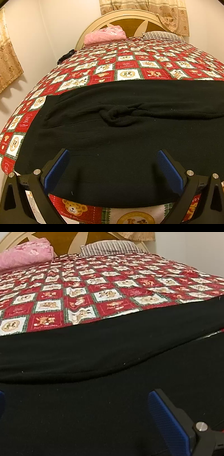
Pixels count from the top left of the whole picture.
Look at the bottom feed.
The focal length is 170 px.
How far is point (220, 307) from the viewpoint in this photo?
0.315 metres

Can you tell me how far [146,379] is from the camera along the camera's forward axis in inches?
8.04

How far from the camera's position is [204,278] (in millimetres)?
688

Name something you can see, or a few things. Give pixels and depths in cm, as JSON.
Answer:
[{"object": "pink folded blanket", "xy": [25, 257], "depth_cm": 119.2}, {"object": "striped pillow", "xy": [109, 248], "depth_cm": 140.9}]

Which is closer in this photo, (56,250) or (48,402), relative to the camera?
(48,402)

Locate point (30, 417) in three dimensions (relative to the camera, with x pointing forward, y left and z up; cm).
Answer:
(16.8, 9.0, -8.6)

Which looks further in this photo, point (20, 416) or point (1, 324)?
point (1, 324)

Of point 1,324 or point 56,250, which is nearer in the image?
point 1,324

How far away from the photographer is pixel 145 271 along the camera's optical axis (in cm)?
78.4

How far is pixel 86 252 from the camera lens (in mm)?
1395

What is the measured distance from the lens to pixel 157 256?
4.156 ft

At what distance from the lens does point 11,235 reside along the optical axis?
1.327 metres

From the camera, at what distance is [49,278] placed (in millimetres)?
758

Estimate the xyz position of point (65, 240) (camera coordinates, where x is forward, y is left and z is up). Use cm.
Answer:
(151.6, 43.4, 109.2)

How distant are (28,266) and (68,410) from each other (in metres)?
1.428

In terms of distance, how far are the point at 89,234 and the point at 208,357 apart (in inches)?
71.00

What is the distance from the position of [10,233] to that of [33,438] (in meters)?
1.969

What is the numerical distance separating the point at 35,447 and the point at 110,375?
0.125 m
